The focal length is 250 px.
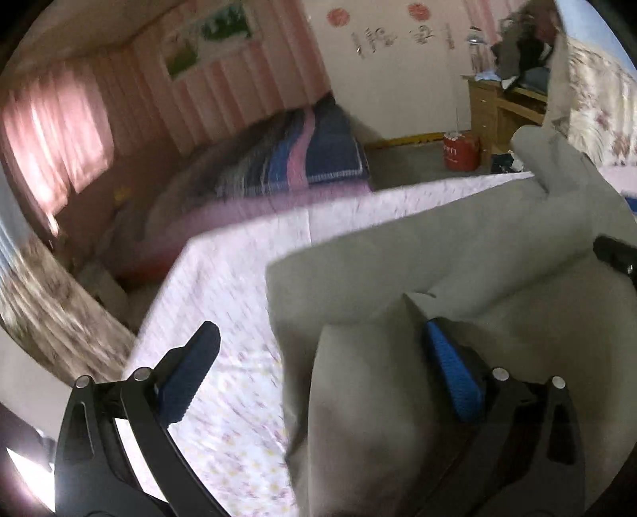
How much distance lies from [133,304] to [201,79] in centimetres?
258.6

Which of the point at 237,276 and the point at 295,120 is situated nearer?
the point at 237,276

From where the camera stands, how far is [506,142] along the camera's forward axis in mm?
1196

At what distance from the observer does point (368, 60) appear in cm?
165.5

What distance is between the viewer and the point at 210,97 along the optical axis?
2321 mm

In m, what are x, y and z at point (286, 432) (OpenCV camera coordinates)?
(-0.019, 0.105, 0.117)

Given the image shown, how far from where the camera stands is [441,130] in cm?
203.0

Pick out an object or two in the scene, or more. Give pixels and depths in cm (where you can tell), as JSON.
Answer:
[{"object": "grey-green fabric garment", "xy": [458, 255]}, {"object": "floral pink bedsheet", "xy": [223, 286], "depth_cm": 23.7}]

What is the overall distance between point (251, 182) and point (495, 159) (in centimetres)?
140.0

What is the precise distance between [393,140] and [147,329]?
246.9 cm

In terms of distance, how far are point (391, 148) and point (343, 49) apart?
1.08 metres

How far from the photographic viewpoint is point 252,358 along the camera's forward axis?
168mm

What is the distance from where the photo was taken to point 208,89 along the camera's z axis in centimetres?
224.6

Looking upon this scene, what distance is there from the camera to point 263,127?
1988mm

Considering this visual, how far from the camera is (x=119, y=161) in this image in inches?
72.20

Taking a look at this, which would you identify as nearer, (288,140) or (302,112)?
(288,140)

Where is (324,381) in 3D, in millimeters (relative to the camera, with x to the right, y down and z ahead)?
(2, 56, 99)
